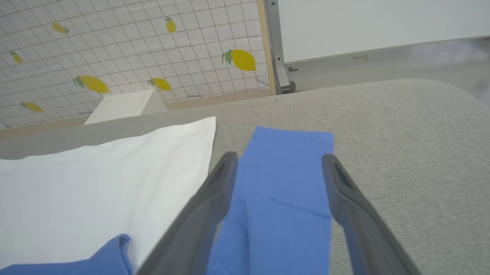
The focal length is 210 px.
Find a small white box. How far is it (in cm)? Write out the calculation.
Position in the image: (125, 106)
Endpoints: (94, 110), (161, 99)
Apparent span = √((161 − 94)² + (110 − 99)²) = 68 px
True span ≈ 24.6 cm
Distance from the camera = focal length × true span / apparent span = 210 × 24.6 / 68 = 76.0 cm
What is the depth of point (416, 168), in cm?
22.6
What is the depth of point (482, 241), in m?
0.17
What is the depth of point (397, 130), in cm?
26.7
